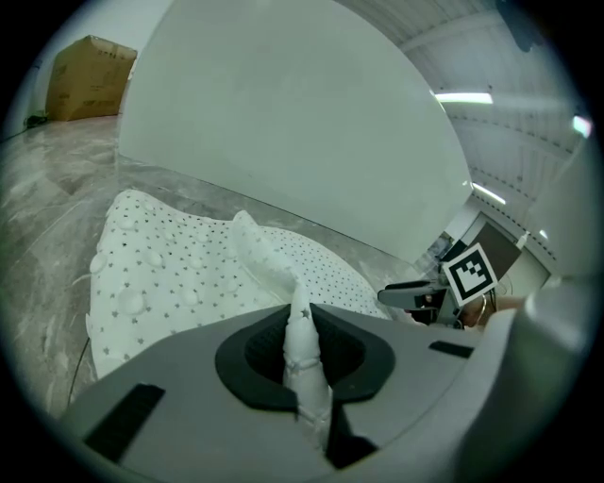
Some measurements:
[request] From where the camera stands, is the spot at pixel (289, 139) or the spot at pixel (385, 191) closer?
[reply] The spot at pixel (289, 139).
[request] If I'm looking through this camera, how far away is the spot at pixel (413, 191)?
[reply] 15.8 inches.
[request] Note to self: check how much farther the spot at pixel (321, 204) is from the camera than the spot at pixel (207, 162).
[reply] 4.6 inches.
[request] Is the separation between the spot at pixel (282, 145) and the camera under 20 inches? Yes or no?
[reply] Yes.
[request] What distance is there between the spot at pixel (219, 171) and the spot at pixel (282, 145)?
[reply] 6.2 inches.
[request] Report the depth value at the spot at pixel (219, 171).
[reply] 11.4 inches.
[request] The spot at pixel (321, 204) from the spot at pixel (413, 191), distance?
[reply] 13.3 inches.
